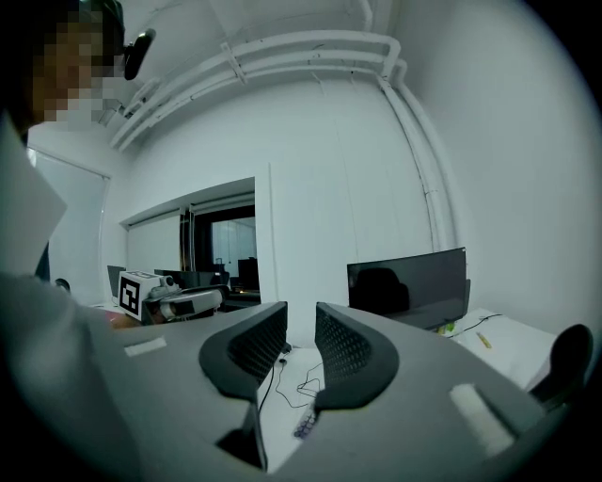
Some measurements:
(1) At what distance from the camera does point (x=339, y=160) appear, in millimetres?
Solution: The depth of point (x=339, y=160) is 824 mm.
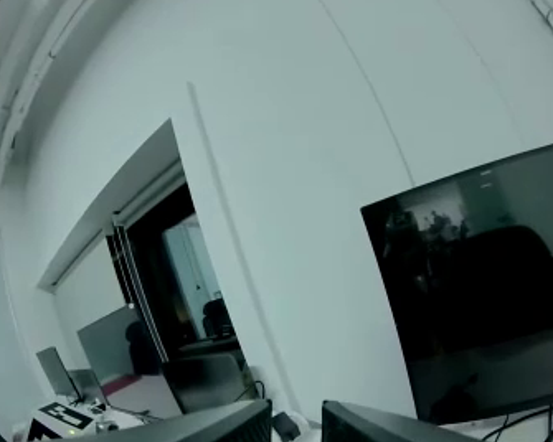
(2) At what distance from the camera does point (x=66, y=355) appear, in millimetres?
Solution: The depth of point (x=66, y=355) is 1809 mm.
